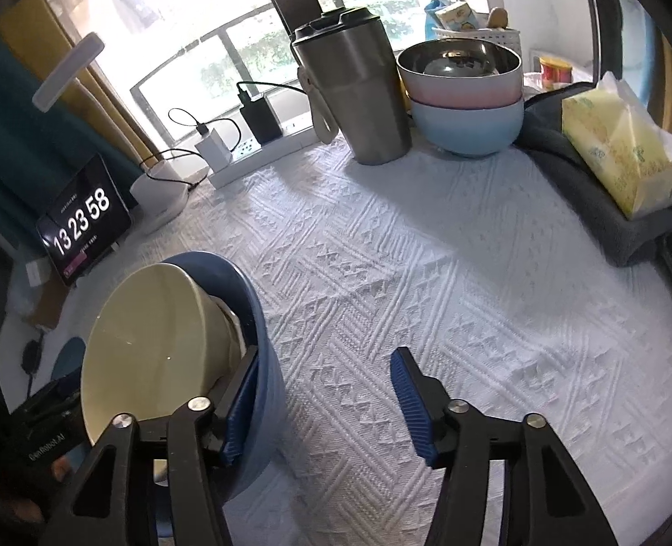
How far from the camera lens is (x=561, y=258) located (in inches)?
5.91

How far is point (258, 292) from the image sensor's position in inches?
9.01

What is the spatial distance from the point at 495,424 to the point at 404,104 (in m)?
0.274

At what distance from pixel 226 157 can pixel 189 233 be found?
0.398 feet

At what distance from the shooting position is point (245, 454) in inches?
2.95

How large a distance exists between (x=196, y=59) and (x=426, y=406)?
208.5 centimetres

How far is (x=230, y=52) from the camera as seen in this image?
50.30 inches

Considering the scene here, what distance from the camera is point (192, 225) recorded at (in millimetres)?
340

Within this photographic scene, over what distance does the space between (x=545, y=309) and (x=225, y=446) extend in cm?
18.3

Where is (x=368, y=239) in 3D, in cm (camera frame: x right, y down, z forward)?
(2.6, -2.8, 22.3)

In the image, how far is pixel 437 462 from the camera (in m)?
0.063

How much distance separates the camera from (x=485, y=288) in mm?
164

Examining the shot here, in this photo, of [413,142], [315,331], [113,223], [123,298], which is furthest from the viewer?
[113,223]

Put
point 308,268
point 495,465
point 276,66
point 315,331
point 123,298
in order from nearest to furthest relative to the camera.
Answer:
point 495,465
point 123,298
point 315,331
point 308,268
point 276,66

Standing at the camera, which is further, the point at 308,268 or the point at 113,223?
the point at 113,223

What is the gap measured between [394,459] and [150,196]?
0.481m

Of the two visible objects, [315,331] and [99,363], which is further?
[315,331]

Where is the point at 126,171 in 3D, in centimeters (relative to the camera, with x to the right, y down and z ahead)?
(-39.3, -19.5, 38.5)

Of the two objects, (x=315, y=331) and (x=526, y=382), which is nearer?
(x=526, y=382)

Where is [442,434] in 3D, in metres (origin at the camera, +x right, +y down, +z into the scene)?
(0.032, 0.048, 0.068)

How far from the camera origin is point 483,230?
0.618ft

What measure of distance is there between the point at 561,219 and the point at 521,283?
0.078 m

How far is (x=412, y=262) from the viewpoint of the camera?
0.641 ft
